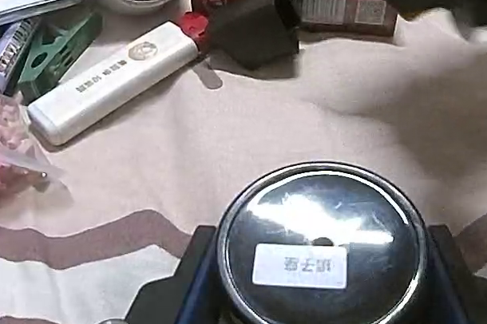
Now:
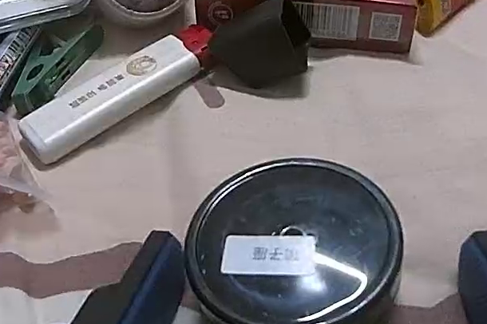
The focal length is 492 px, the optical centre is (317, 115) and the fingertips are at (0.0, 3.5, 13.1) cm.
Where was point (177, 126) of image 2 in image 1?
[179, 106]
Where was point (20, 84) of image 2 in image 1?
[26, 72]
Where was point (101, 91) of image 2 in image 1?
[106, 75]
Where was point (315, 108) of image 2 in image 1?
[308, 88]
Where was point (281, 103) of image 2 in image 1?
[276, 83]
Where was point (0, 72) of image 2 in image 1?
[6, 60]
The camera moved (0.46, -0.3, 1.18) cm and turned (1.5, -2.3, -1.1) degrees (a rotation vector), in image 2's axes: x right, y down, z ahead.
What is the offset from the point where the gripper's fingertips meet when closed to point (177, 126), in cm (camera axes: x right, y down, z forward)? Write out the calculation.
Same point in image 1: (179, 106)
Lens distortion: small
Corrected for the turn = (179, 106) rotated by (-1.5, 2.3, 1.1) degrees = (200, 116)
Disparity in x = 200 − 177 = 23 px
Pixels from centre = 200 − 317 = -117 px
Depth = (focal length × move right − pixels from centre × move ahead) / disparity = (492 × 0.46 − (-117) × 1.18) / 23 = (226.32 − (-138.06)) / 23 = 364.38 / 23 = 15.8 cm
Right of the camera = (x − centre x) × depth / focal length = (177 − 317) × 15.8 / 492 = -4.5 cm
Down from the camera = (y − centre y) × depth / focal length = (126 − 115) × 15.8 / 492 = 0.4 cm
From the fingertips = (right, down, depth) − fingertips = (-4.5, 0.4, 15.8) − (0.0, 3.5, 13.1) = (-4.5, -3.1, 2.7) cm
If I closed now, would that point be between the fingertips? no
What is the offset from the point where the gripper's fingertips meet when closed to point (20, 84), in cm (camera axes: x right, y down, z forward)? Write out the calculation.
Same point in image 1: (26, 72)
Lens distortion: large, but it has little effect on this depth
Corrected for the turn = (26, 72) rotated by (-1.5, 2.3, 1.1) degrees = (53, 81)
Disparity in x = 53 − 20 = 33 px
Pixels from centre = 53 − 317 = -264 px
Depth = (focal length × move right − pixels from centre × move ahead) / disparity = (492 × 0.46 − (-264) × 1.18) / 33 = (226.32 − (-311.52)) / 33 = 537.84 / 33 = 16.3 cm
Right of the camera ≈ -11.4 cm
Down from the camera ≈ -1.2 cm
From the fingertips = (right, down, depth) − fingertips = (-11.4, -1.2, 16.3) − (0.0, 3.5, 13.1) = (-11.4, -4.7, 3.2) cm
If I closed now, would that point be between the fingertips? no
